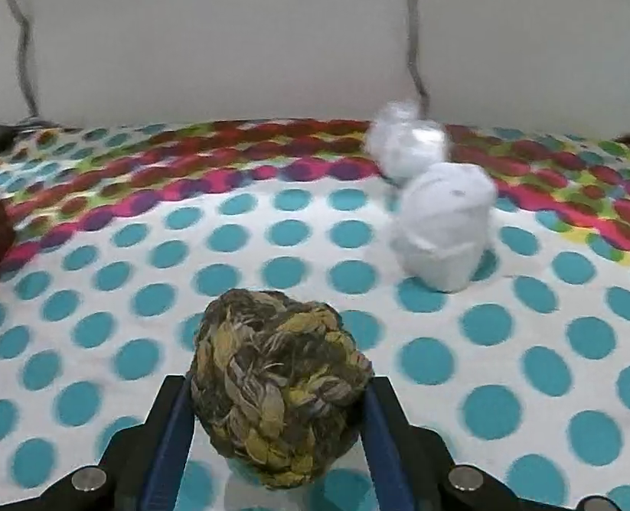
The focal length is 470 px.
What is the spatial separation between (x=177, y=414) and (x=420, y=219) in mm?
138

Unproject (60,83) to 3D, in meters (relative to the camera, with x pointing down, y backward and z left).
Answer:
(-0.179, -0.409, 0.256)

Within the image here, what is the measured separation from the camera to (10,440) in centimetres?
16.2

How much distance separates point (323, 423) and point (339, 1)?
1.031ft

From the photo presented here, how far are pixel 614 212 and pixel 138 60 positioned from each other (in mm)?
397

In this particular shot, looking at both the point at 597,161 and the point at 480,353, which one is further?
the point at 597,161

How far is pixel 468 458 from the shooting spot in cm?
14.8

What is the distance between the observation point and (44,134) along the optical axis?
16.58 inches

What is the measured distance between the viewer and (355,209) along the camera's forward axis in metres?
0.271

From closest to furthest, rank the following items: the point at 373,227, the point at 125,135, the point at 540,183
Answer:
the point at 373,227 < the point at 540,183 < the point at 125,135

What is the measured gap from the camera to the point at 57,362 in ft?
0.642

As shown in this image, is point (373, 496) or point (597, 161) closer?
point (373, 496)

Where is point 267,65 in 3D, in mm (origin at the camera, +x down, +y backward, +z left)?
(-156, -363, 37)

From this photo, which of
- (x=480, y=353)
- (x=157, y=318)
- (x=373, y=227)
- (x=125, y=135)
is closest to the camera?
(x=480, y=353)

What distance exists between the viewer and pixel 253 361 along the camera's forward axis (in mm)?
103

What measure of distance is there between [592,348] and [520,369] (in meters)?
0.038

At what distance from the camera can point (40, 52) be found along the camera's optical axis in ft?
1.273

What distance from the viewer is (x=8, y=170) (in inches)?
14.98

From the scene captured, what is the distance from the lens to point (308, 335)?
0.108 metres

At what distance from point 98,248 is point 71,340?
76mm

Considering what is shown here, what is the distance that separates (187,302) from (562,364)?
174 mm

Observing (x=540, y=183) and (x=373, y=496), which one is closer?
(x=373, y=496)

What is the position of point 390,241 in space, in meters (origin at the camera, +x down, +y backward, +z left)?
(-0.007, -0.246, -0.039)
